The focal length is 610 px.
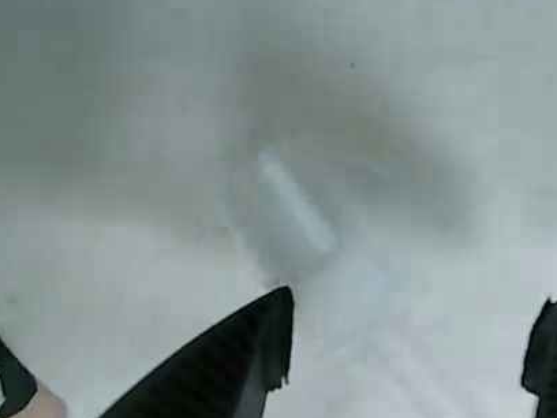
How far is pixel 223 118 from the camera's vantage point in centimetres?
13.8

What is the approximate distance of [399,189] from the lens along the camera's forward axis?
5.43 inches

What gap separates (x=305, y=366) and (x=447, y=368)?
3.5 cm

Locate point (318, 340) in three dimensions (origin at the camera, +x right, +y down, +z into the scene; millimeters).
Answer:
(10, 33, 150)

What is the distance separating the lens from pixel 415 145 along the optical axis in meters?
0.135

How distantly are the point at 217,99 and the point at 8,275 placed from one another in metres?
0.065

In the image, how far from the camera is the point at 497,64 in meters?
0.130

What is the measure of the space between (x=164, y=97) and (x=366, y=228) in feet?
0.174

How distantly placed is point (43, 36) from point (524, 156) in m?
0.107

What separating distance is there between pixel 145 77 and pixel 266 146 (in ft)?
0.096

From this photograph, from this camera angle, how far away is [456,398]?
150 mm

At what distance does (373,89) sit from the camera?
13.3 centimetres

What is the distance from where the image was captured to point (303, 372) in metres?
0.154

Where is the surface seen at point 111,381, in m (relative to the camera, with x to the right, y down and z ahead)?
(-0.042, 0.044, 0.160)

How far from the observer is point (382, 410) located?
0.507 feet

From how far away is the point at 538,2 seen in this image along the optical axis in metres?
0.127

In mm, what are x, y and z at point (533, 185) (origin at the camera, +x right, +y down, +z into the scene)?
(57, -6, 134)

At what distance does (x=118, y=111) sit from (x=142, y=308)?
0.047 m
